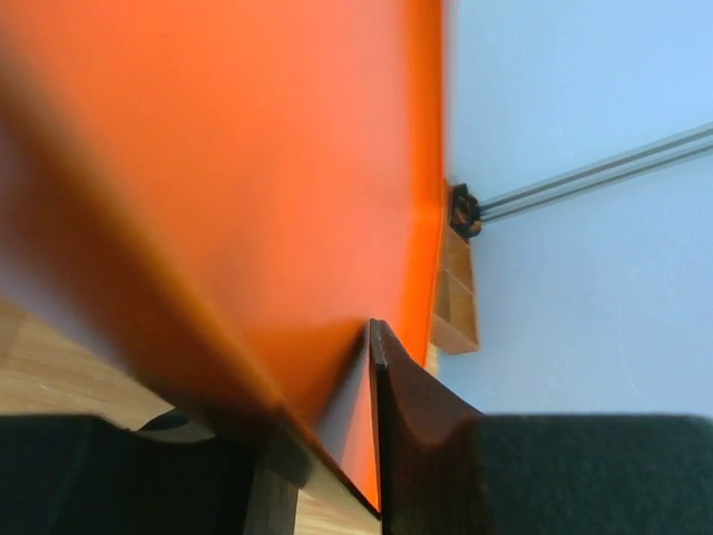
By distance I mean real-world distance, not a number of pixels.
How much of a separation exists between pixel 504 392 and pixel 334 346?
23.57 inches

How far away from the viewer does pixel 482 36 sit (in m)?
0.550

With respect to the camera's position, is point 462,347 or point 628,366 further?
point 462,347

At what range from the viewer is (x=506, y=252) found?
76.7 centimetres

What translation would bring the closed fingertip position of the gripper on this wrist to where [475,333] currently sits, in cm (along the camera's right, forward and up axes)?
(18.3, 57.3, -8.1)

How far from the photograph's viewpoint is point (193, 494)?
50mm

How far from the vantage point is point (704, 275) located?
1.937 feet

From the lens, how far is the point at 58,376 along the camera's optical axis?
0.274 metres

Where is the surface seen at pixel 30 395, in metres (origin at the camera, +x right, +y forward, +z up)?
(-0.177, 0.261, -0.069)

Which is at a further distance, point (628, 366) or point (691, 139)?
point (691, 139)

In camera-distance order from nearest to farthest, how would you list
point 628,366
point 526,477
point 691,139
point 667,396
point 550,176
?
point 526,477 < point 667,396 < point 628,366 < point 691,139 < point 550,176

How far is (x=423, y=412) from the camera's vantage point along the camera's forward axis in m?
0.076

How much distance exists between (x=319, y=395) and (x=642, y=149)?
732 millimetres

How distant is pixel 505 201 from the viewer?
0.796 metres

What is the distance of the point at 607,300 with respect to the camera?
646mm

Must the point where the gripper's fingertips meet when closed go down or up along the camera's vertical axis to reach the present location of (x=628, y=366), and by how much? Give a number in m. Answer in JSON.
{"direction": "down", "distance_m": 0.106}

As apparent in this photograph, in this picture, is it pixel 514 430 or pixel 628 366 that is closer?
pixel 514 430

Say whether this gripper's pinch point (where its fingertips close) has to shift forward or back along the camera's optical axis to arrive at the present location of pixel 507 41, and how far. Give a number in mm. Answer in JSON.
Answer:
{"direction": "forward", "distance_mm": 405}

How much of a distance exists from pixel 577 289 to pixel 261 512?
69.1 centimetres

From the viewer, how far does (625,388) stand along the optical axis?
0.591m

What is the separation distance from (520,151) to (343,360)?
65.2 cm

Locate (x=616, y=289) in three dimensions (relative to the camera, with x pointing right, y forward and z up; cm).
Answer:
(35.5, 64.5, -2.9)

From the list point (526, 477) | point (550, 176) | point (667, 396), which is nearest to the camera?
point (526, 477)

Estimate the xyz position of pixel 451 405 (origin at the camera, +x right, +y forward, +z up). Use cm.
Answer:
(1.5, 7.7, -2.2)

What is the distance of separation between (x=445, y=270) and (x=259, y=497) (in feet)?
2.076

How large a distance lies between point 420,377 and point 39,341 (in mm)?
260

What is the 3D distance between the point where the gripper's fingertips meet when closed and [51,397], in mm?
212
